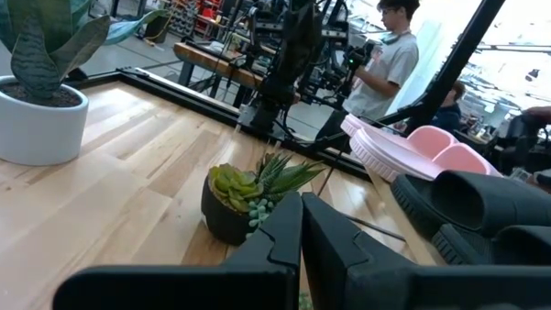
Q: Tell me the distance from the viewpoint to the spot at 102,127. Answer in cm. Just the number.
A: 49.5
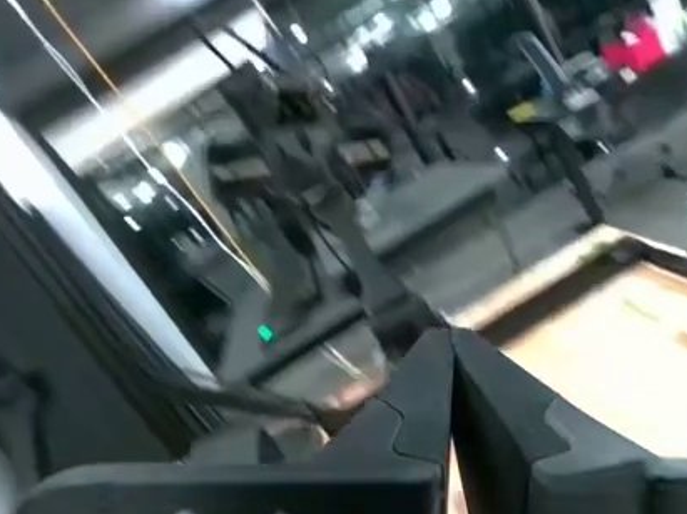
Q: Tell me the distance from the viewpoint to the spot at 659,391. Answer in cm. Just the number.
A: 55.7
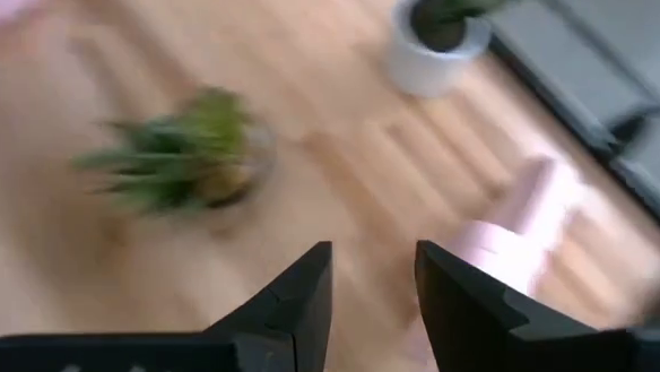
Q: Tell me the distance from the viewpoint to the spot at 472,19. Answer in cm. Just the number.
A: 40.5
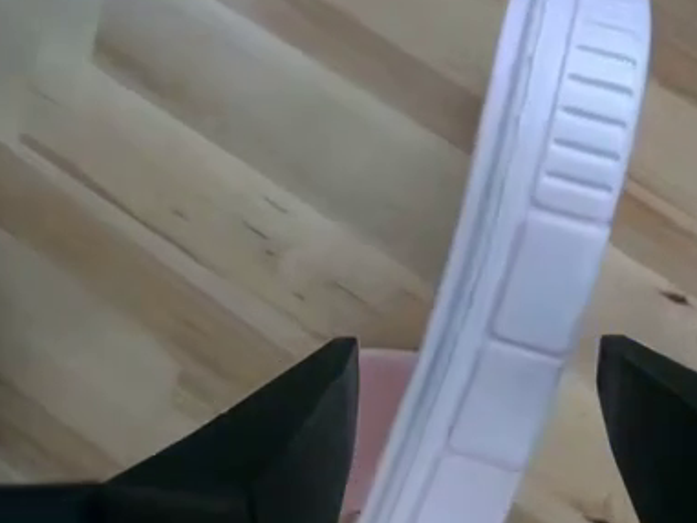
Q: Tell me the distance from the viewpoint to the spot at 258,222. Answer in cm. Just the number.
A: 21.9
